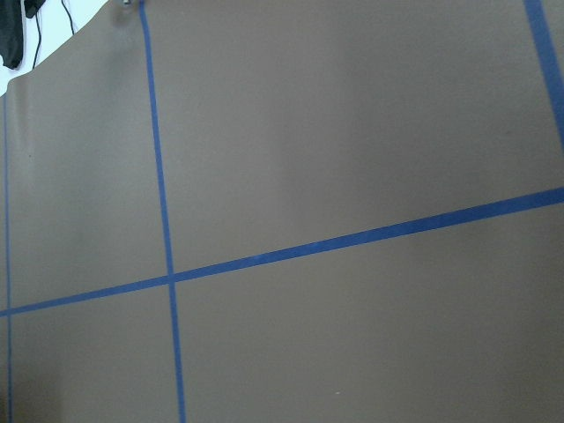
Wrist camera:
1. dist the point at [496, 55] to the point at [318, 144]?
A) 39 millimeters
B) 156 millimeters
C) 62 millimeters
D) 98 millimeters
B) 156 millimeters
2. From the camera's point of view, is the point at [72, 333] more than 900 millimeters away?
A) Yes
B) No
B) No
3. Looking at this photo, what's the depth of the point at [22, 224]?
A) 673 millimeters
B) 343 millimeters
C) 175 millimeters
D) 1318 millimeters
A) 673 millimeters
